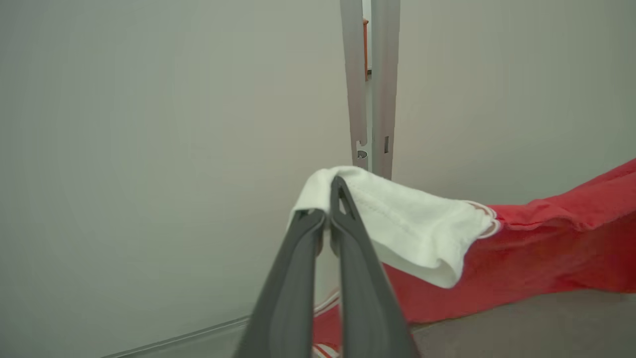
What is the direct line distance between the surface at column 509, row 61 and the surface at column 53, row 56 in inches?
Estimated: 26.2 inches.
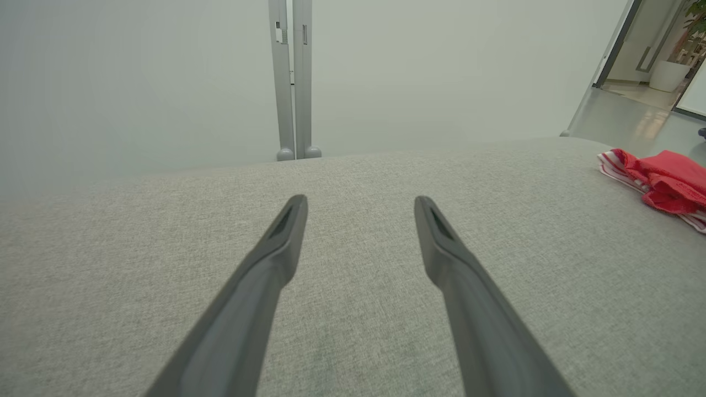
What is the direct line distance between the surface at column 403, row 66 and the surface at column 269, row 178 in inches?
Estimated: 19.6 inches.
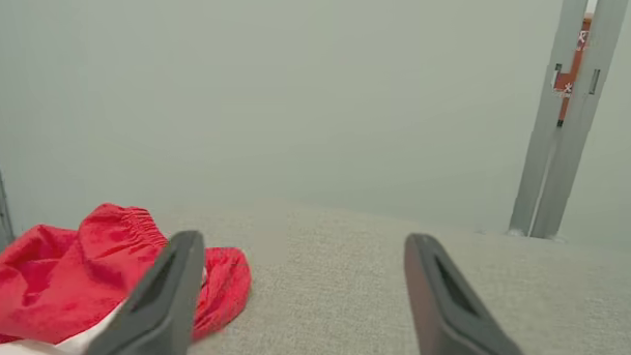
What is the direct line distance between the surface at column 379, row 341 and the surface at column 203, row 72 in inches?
Estimated: 25.2 inches.
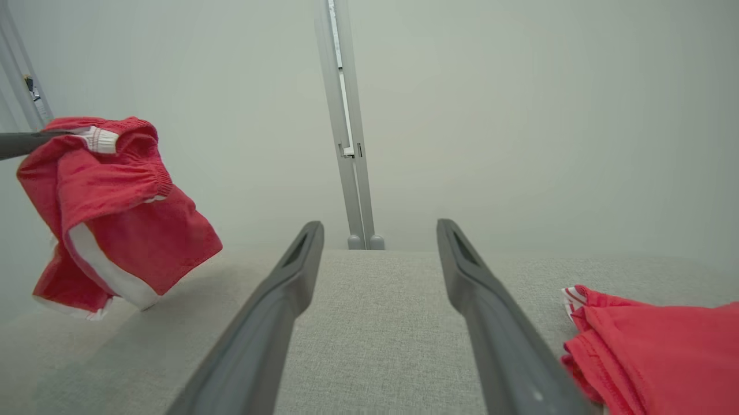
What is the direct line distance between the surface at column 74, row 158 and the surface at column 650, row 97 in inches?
Estimated: 36.1 inches.
